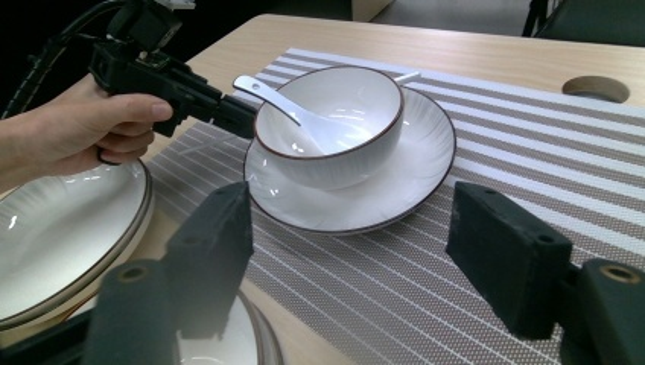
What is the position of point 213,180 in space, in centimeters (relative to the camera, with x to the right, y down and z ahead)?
(-11.0, -0.2, 33.8)

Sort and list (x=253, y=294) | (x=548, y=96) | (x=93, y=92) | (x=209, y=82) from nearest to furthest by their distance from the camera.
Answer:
(x=253, y=294) < (x=93, y=92) < (x=548, y=96) < (x=209, y=82)

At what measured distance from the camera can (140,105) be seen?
24.9 centimetres

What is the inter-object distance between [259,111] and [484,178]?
0.189 metres

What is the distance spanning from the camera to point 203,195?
327mm

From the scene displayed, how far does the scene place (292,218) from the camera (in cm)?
26.1

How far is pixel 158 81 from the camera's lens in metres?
0.256

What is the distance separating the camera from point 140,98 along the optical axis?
0.819ft

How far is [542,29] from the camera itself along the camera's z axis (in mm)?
780

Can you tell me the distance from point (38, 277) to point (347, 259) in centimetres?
27.5

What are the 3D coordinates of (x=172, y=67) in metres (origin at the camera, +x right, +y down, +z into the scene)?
(-0.138, -0.106, 0.304)

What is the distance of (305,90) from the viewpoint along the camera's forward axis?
29.1 centimetres

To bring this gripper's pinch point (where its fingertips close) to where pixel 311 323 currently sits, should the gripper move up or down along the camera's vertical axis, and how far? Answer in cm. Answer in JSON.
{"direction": "down", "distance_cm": 8.6}

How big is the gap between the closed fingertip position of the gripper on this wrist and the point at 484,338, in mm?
143

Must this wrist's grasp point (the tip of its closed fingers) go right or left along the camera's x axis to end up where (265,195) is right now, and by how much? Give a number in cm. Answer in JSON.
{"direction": "left", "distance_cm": 5.6}

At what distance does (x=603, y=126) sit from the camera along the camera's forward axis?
0.272 m

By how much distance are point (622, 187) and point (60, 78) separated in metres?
1.381

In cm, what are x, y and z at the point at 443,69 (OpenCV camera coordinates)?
(14.1, -13.1, 38.0)

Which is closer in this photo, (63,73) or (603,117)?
(603,117)

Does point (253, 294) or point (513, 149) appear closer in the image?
point (253, 294)

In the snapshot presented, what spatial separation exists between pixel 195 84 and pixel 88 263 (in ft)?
0.608

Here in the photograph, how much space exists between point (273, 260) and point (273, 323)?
48mm

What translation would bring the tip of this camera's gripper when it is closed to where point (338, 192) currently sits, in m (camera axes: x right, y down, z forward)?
(0.006, 0.000, 0.167)

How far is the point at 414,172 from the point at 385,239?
0.211 feet

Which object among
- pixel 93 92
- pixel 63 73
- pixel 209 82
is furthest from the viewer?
pixel 63 73

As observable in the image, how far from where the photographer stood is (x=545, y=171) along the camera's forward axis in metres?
0.256

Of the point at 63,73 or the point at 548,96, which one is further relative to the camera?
the point at 63,73
